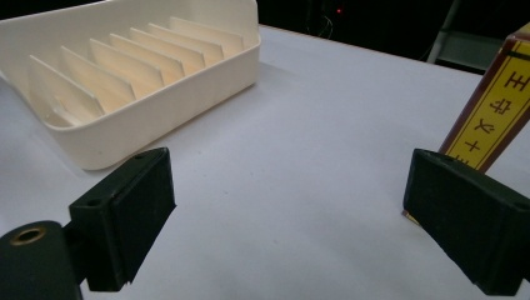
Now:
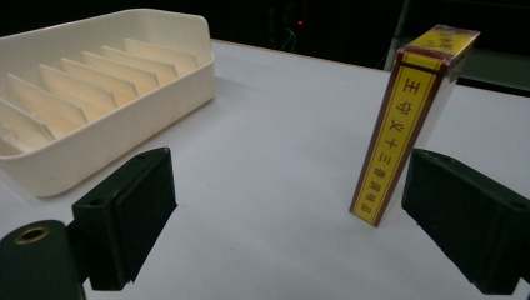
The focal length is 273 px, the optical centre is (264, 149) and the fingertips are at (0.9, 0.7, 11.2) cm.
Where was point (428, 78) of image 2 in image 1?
out of view
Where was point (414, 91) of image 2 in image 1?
[519, 88]
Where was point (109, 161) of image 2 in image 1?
[152, 140]
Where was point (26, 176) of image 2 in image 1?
[75, 149]
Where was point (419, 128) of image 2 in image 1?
[516, 131]
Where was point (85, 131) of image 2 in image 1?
[131, 109]
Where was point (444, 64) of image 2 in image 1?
out of view
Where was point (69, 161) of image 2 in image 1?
[115, 137]
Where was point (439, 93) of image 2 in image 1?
out of view
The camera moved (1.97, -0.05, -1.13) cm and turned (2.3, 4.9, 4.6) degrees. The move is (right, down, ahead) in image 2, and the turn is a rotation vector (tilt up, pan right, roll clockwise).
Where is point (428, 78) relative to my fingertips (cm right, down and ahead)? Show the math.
In image 1: out of view, so can't triangulate
Depth ≈ 12.6 cm
Right of the camera = (x - centre x) × depth / focal length = (428 - 264) × 12.6 / 273 = 7.6 cm
Down from the camera = (y - centre y) × depth / focal length = (78 - 149) × 12.6 / 273 = -3.3 cm
Offset = (right, down, depth) - fingertips = (7.6, -3.3, 12.6) - (0.9, 0.7, 11.2) = (6.7, -4.0, 1.4) cm
Between the fingers? no
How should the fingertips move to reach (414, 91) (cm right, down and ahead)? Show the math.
In image 1: (519, 88)
Lens distortion: small
Corrected for the turn = (519, 88) rotated by (-2.3, -4.9, -4.6) degrees = (472, 86)
Parallax in x = 472 - 414 = 58 px
Pixels from centre = 472 - 264 = 208 px
Depth = (focal length × move right - pixels from centre × move ahead) / parallax = (273 × 1.97 - 208 × (-1.13)) / 58 = (537.81 - (-235.04)) / 58 = 772.85 / 58 = 13.3 cm
Right of the camera = (x - centre x) × depth / focal length = (414 - 264) × 13.3 / 273 = 7.3 cm
Down from the camera = (y - centre y) × depth / focal length = (91 - 149) × 13.3 / 273 = -2.8 cm
Offset = (right, down, depth) - fingertips = (7.3, -2.8, 13.3) - (0.9, 0.7, 11.2) = (6.4, -3.5, 2.1) cm
Between the fingers? no
